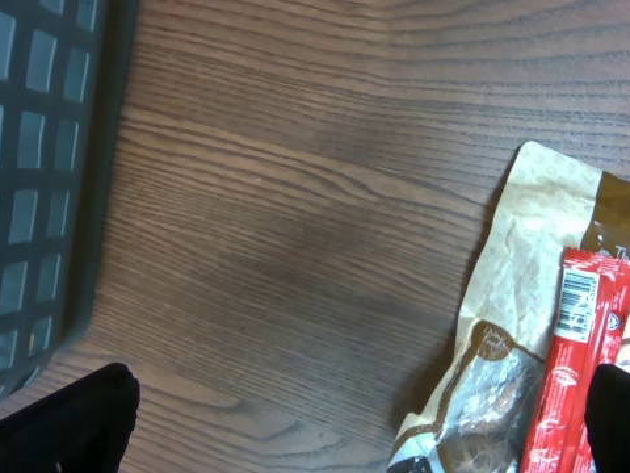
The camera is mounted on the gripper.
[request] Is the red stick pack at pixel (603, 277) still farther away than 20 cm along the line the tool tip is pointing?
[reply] Nope.
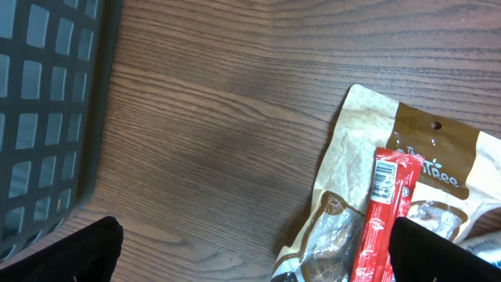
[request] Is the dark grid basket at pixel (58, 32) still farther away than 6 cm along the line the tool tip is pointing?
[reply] Yep.
